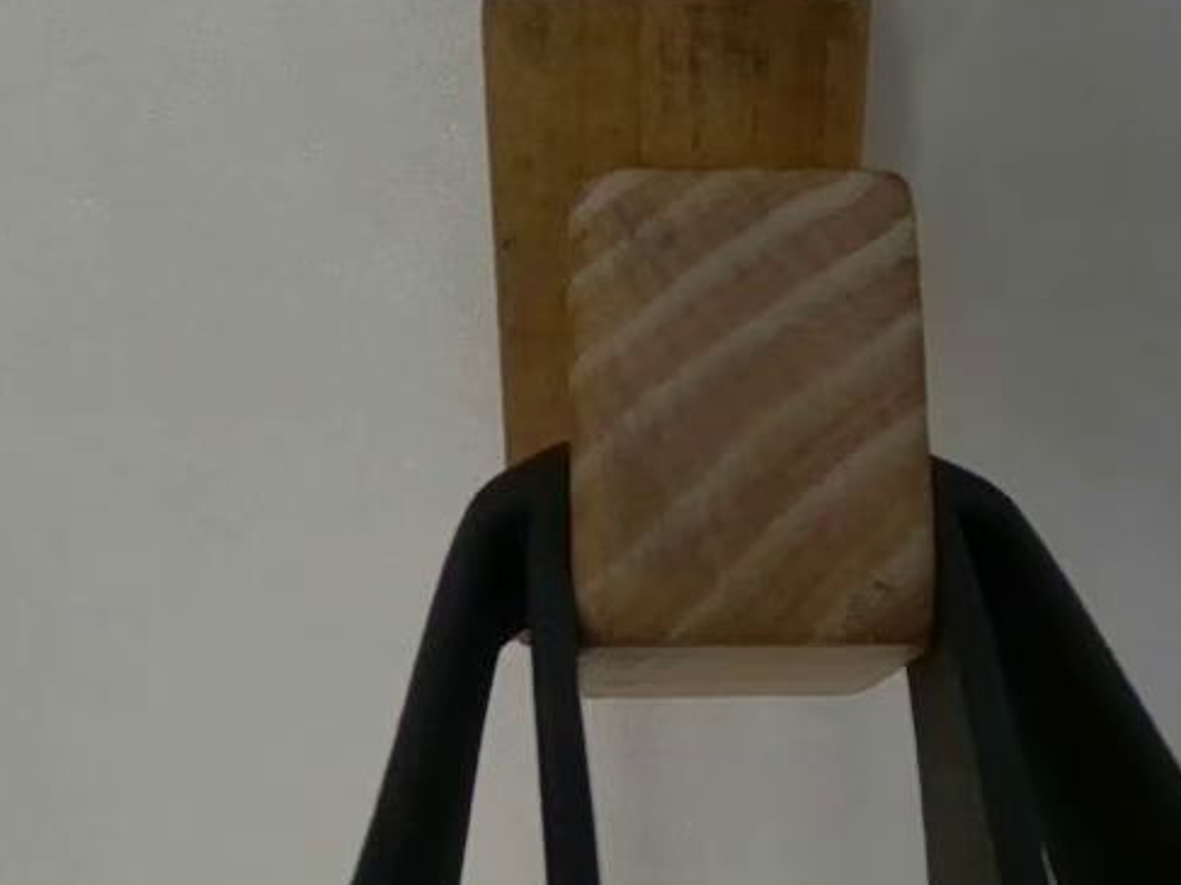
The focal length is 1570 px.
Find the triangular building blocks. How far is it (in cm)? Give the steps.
Location: (745, 381)
Opposite edges: (739, 168), (753, 660)
Size in pixels = √((753 - 739)² + (660 - 168)²) = 492 px
Physical size ≈ 3.2 cm
Distance from the camera = focal length · physical size / size in pixels = 1570 · 3.2 / 492 = 10.2 cm
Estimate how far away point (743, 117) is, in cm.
12.4
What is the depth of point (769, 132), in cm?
12.4
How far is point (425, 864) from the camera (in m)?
0.084
